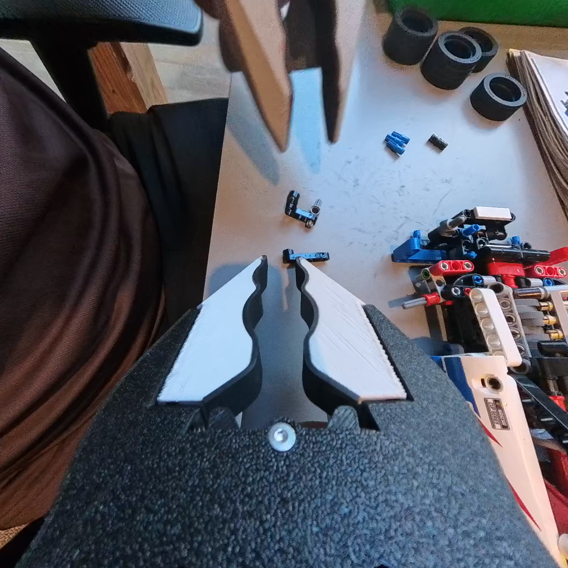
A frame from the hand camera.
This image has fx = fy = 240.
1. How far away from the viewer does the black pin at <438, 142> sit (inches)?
8.0 inches, roughly.
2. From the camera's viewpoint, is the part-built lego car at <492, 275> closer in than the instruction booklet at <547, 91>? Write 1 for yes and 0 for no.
1
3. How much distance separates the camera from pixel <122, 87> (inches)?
It's about 26.8 inches away.
